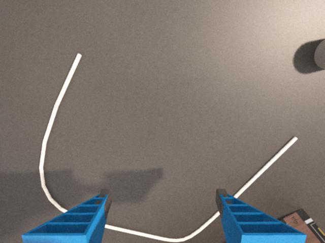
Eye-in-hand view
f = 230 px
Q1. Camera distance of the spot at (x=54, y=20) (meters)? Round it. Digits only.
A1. 0.18

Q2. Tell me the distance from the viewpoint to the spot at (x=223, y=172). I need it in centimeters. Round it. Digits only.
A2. 24

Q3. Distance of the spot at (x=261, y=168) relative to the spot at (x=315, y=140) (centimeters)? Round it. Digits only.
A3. 6

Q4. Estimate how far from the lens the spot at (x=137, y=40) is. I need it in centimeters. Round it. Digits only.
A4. 19

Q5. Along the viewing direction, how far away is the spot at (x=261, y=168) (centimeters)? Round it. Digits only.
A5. 23

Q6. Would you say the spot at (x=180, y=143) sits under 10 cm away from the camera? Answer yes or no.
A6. no

